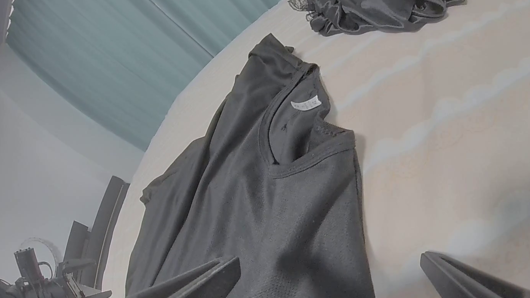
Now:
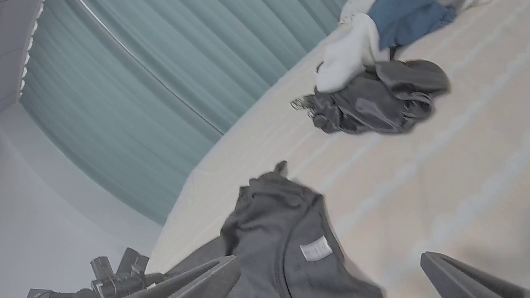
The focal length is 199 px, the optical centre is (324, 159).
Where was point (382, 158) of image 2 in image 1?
[383, 51]
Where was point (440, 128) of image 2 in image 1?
[451, 28]
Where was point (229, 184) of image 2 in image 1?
[213, 96]
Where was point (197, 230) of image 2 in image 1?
[177, 143]
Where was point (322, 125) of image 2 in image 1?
[320, 28]
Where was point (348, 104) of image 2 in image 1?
[352, 3]
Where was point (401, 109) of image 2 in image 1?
[410, 6]
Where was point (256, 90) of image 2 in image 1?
[254, 14]
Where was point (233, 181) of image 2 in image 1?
[219, 92]
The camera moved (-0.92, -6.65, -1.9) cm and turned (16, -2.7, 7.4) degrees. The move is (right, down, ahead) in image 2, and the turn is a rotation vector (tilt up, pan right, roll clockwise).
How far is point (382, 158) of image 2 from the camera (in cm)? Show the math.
Match in image 1: (383, 51)
Lens distortion: too large to triangulate
Depth by eye: about 23.8 cm
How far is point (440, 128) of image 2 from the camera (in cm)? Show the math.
Match in image 1: (451, 28)
Lens distortion: too large to triangulate
Depth by eye: about 20.6 cm
